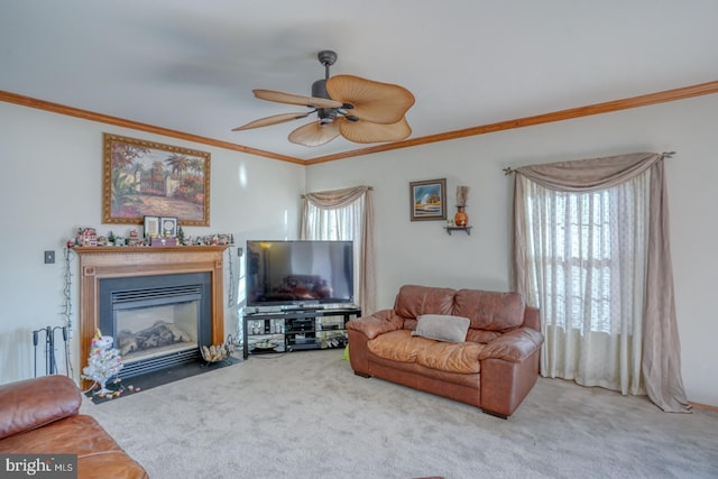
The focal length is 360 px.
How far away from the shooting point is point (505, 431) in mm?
2660

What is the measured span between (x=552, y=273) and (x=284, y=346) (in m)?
3.22

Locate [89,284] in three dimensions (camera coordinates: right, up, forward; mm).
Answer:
(-2634, -438, 3518)

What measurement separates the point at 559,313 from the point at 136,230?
4.54m

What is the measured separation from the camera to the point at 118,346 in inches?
154

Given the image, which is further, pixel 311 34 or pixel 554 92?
pixel 554 92

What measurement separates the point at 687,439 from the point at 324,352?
11.2 ft

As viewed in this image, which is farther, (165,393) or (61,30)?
(165,393)

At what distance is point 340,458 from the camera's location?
234 cm

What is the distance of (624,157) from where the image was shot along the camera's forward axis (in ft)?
10.6

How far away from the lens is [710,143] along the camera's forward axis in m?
2.98

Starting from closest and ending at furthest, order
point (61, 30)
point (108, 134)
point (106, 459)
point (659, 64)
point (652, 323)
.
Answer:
1. point (106, 459)
2. point (61, 30)
3. point (659, 64)
4. point (652, 323)
5. point (108, 134)

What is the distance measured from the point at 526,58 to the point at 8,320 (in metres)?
4.70

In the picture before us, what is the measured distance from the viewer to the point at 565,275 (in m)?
3.59

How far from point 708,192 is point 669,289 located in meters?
0.86

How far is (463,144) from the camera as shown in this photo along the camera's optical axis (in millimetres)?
4277

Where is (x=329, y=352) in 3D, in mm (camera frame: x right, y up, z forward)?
(-376, -1433, 4559)

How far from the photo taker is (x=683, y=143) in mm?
3080

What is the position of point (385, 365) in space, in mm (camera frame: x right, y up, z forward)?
(255, -1216, 3488)

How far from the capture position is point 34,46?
2.34 metres

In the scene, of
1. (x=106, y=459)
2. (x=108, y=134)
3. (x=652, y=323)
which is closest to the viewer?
(x=106, y=459)

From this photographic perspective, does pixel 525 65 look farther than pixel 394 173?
No

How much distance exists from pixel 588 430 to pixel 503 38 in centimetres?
283
